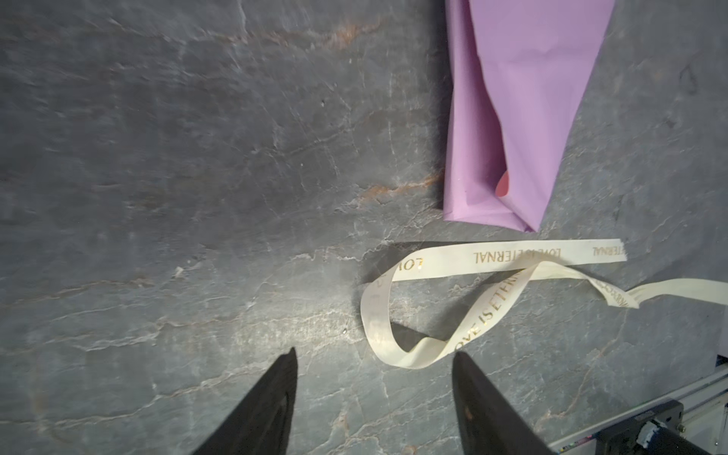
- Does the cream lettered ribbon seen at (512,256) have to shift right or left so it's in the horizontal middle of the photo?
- left
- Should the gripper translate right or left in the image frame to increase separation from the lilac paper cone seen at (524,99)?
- left
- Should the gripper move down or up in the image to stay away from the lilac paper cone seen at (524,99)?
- down
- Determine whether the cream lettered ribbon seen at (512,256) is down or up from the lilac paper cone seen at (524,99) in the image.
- down
